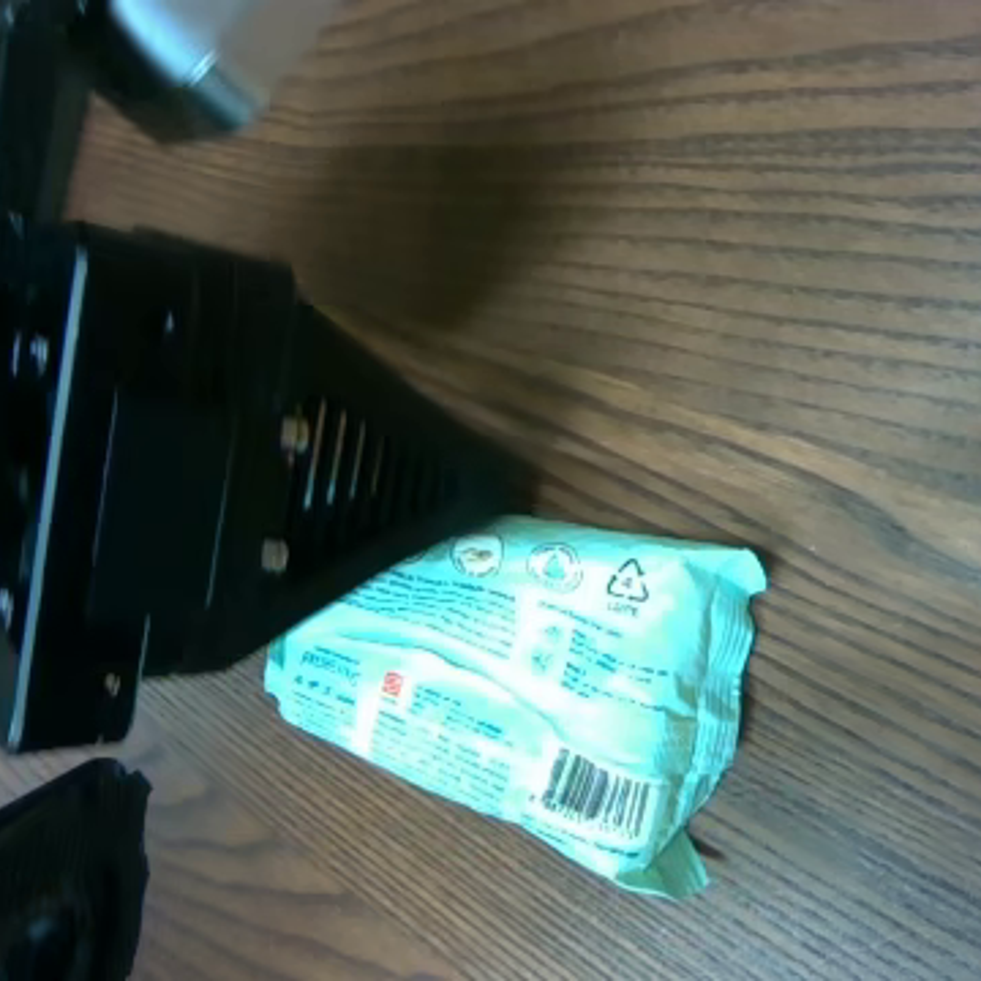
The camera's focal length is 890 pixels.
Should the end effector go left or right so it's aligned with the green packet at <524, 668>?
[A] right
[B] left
B
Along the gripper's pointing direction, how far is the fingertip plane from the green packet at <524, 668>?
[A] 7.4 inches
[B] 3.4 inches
B
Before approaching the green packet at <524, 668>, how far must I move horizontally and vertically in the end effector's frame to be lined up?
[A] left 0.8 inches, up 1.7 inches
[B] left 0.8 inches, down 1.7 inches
B
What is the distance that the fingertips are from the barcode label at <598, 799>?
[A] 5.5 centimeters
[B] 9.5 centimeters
B
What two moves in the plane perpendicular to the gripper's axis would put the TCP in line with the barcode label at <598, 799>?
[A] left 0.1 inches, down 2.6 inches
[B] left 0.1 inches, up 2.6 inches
A
